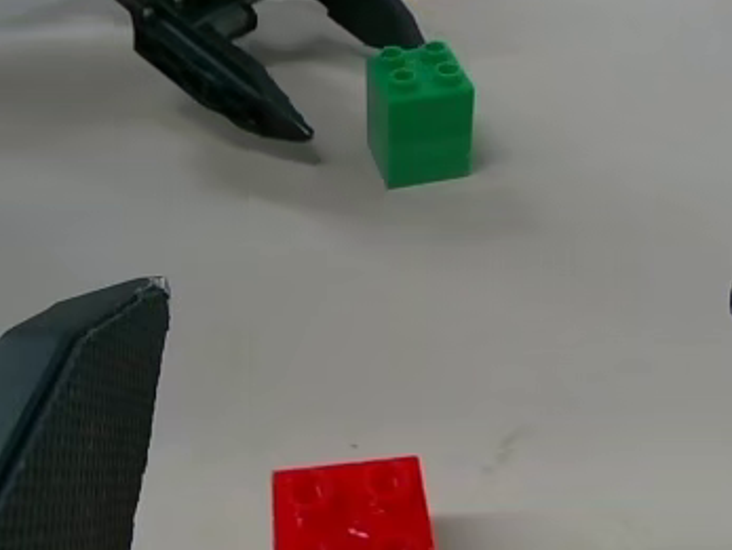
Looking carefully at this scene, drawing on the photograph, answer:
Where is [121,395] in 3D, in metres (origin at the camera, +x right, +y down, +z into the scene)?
(-0.024, 0.012, 0.084)

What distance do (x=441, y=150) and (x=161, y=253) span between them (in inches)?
3.93

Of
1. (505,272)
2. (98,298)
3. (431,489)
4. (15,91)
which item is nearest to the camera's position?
(98,298)

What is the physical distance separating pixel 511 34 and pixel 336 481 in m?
0.256

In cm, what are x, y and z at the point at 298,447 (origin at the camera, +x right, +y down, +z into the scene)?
(-1.7, 4.3, 21.4)

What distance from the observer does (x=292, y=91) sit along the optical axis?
0.333 m

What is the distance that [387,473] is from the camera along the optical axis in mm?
168

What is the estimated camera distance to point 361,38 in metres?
0.347

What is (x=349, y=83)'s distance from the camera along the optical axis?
0.338 metres

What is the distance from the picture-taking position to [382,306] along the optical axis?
0.249 metres

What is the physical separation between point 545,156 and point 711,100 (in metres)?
0.082

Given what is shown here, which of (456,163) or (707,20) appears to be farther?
(707,20)

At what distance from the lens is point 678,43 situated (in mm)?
360

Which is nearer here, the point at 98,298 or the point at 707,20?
the point at 98,298

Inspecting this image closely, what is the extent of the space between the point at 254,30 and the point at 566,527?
0.248 meters

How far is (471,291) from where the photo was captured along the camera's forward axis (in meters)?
0.254

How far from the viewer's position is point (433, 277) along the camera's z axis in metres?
0.259

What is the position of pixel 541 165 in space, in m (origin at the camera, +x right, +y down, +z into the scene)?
(0.063, -0.040, 0.298)

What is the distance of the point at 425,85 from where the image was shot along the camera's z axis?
275 millimetres

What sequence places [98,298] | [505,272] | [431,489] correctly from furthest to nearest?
[505,272] → [431,489] → [98,298]

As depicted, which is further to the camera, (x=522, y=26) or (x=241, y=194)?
(x=522, y=26)

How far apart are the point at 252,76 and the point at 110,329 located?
0.724ft

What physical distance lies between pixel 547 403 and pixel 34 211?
0.181 metres
